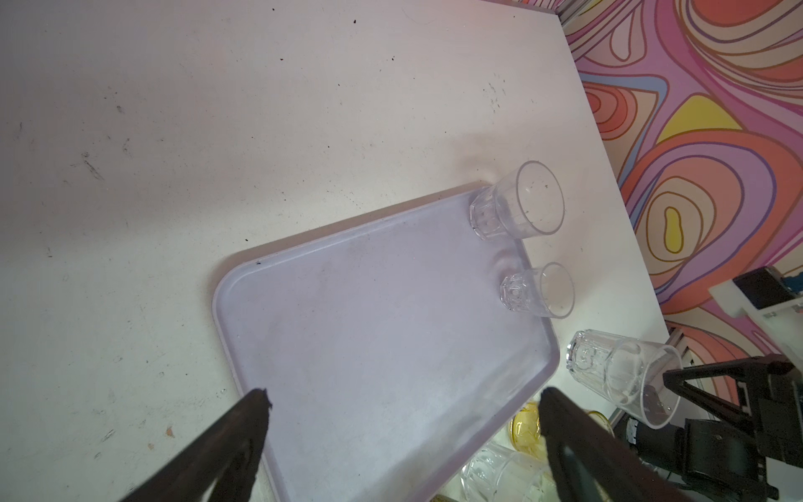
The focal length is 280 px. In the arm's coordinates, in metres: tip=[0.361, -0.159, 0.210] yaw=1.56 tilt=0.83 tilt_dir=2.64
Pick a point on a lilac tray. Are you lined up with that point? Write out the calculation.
Lilac tray: at (366, 321)
Where the gripper would land if lowered vertically: (304, 354)
Error right in the picture ≈ 0.060 m
Error up in the picture ≈ 0.028 m
Picture right, in the arm's axes = (cos(yaw), sin(yaw)) = (cos(1.56), sin(1.56)) = (0.011, 1.000)
Picture up, in the arm's axes = (-sin(yaw), cos(yaw)) = (-1.000, 0.011)
Move = error right × picture right + error up × picture up = 0.060 × (0.011, 1.000) + 0.028 × (-1.000, 0.011) = (-0.027, 0.060) m
Goal = tip + move = (0.361, -0.159) + (-0.027, 0.060) = (0.334, -0.099) m
Distance to move = √((-0.027)² + 0.060²) = 0.066 m
Lined up (within 0.02 m)? 0.066 ≥ 0.02, so no
